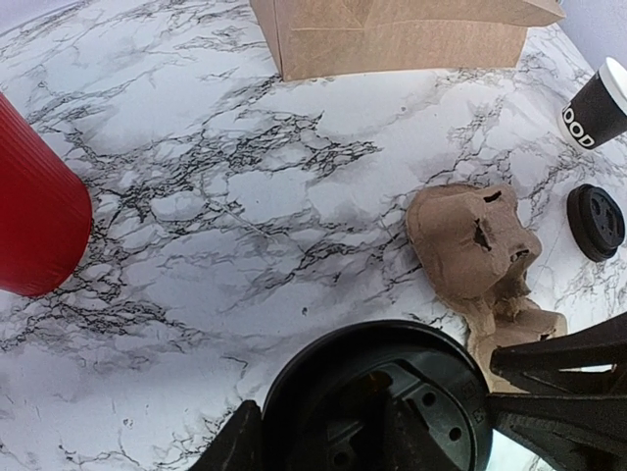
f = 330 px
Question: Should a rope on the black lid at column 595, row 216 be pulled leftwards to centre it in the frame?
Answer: yes

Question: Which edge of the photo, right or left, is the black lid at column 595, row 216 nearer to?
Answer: right

